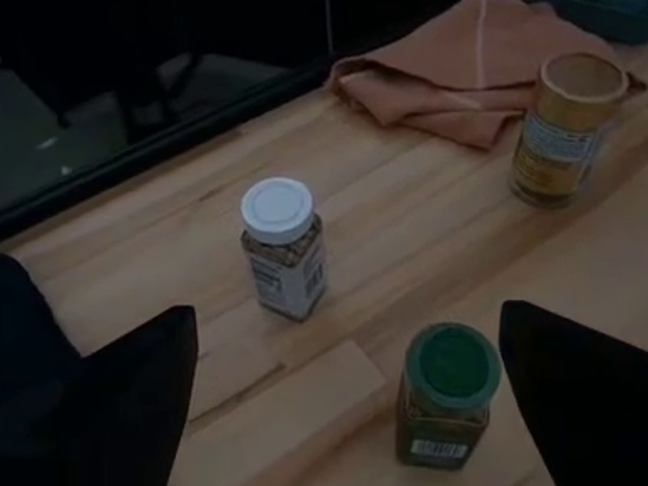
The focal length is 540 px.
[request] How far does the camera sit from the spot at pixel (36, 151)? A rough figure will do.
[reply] 184 centimetres
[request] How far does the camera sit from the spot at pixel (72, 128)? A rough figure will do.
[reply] 191 centimetres
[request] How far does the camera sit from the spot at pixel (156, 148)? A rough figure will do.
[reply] 51 centimetres
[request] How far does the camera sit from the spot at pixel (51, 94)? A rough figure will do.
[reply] 189 centimetres
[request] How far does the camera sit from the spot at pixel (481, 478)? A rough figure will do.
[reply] 33 centimetres
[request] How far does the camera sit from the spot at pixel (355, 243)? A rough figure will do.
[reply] 45 centimetres
